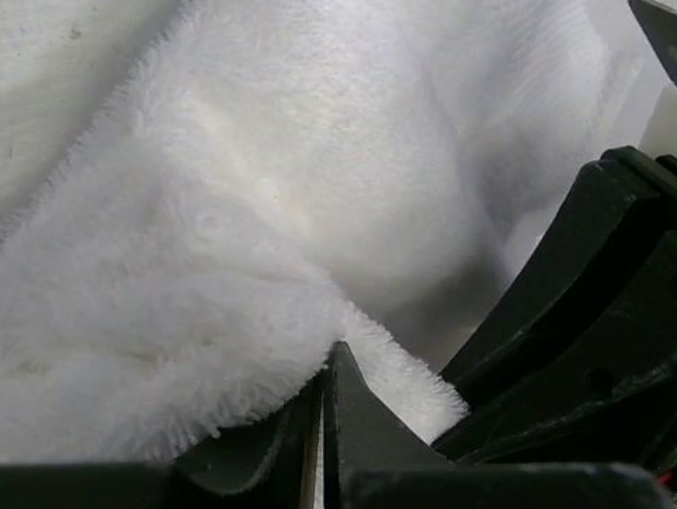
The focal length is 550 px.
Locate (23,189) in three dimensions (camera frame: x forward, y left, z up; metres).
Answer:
(0.124, 0.071, 0.015)

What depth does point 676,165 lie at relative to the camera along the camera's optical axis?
14.9 centimetres

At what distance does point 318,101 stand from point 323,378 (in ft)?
0.234

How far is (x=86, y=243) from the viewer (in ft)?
0.387

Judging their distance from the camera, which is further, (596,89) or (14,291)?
(596,89)

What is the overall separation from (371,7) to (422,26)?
0.020 metres

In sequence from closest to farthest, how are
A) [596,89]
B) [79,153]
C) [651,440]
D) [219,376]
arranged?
1. [219,376]
2. [79,153]
3. [651,440]
4. [596,89]

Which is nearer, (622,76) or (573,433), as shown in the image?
(573,433)

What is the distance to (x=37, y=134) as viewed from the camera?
0.122m

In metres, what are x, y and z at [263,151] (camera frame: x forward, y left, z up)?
(0.140, 0.019, 0.026)

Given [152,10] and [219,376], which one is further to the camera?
[152,10]

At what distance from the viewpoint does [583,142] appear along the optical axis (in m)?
0.245

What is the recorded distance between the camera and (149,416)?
9.9cm

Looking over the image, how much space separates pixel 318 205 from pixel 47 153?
0.225 feet

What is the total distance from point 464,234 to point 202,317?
0.379 feet

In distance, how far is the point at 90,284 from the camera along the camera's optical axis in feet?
0.376

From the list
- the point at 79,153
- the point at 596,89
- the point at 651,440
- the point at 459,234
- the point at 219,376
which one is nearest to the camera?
the point at 219,376

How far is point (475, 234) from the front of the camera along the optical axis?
202 millimetres

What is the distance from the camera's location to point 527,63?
0.199m

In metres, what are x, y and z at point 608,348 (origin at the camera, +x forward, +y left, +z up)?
(0.139, -0.070, -0.024)

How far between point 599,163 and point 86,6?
5.35 inches

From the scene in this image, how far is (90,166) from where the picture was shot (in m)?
0.122
